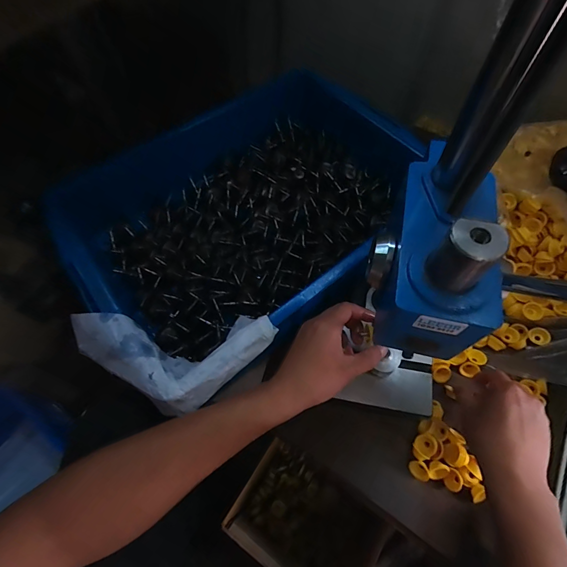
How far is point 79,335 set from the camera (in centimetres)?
38.3

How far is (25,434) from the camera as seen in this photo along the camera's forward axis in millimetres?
724

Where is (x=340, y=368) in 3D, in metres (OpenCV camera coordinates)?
(0.058, 0.086, 0.336)

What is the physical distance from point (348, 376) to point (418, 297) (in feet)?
0.507

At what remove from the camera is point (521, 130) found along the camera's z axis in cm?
49.4

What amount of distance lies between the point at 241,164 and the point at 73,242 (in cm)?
32.8

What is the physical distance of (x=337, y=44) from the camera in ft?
2.172

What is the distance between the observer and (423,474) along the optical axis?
39.8 cm

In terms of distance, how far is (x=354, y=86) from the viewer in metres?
0.695

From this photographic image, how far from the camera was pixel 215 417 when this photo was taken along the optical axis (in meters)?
0.317

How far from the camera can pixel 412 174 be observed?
0.263 m

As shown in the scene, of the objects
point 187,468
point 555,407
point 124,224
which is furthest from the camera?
point 124,224

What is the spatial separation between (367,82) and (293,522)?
2.805 ft

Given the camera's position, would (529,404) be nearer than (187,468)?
No

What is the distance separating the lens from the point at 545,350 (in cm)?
44.1

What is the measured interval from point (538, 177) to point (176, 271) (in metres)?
0.534

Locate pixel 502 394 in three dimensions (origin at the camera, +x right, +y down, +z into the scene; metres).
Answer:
(0.226, 0.115, 0.343)

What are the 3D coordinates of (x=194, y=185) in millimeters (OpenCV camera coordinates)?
(-154, -170, 577)

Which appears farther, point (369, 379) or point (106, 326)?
point (369, 379)

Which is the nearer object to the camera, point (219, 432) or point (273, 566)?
point (219, 432)

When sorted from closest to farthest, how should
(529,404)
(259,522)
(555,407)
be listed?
(529,404)
(555,407)
(259,522)

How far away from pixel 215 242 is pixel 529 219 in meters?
0.461
